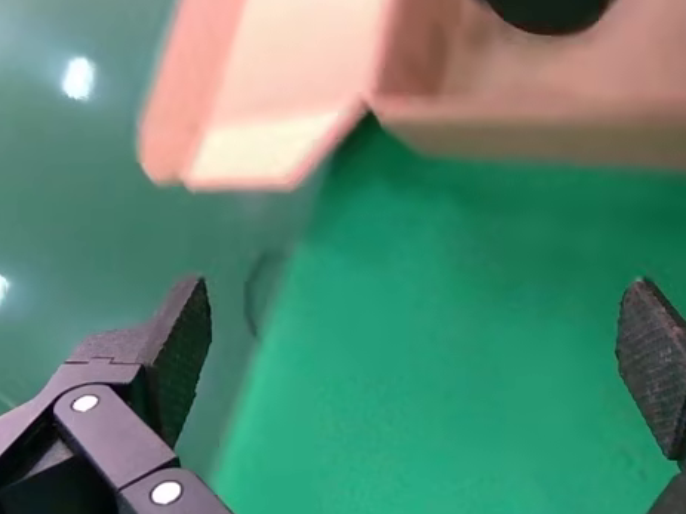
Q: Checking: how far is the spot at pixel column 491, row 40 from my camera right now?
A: 32.3 cm.
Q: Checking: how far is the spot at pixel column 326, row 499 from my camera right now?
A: 31.6 cm.
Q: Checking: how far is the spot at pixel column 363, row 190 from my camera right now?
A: 34.4 cm.
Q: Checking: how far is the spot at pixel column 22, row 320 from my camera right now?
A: 47.9 cm.
